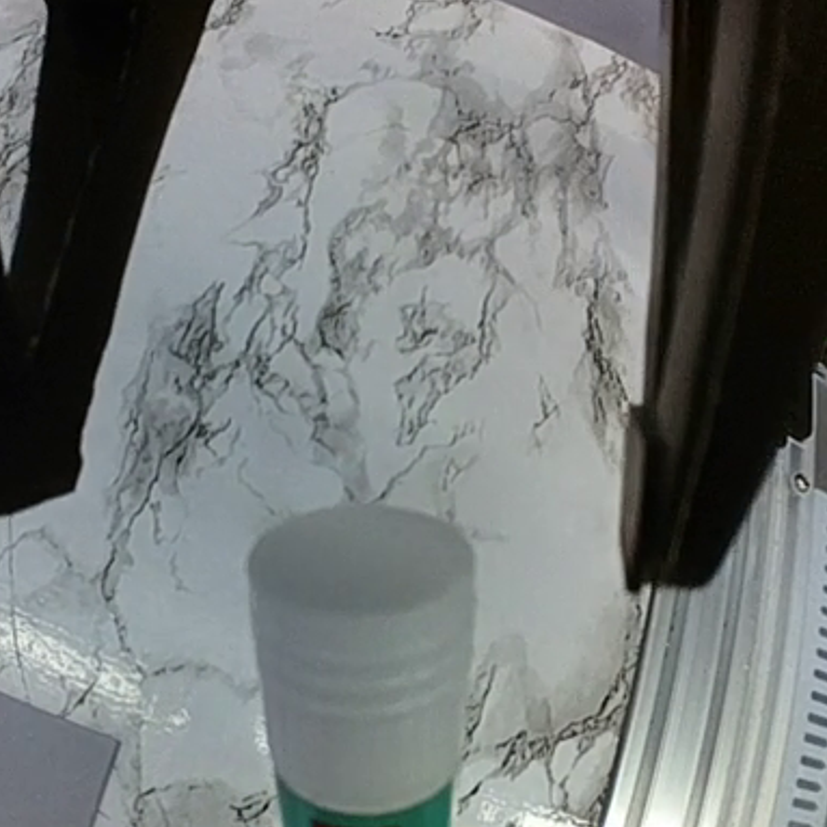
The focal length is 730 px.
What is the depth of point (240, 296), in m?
0.29
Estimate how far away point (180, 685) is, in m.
0.24
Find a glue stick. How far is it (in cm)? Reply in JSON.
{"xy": [363, 603], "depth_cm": 5.5}
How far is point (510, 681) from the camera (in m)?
0.26
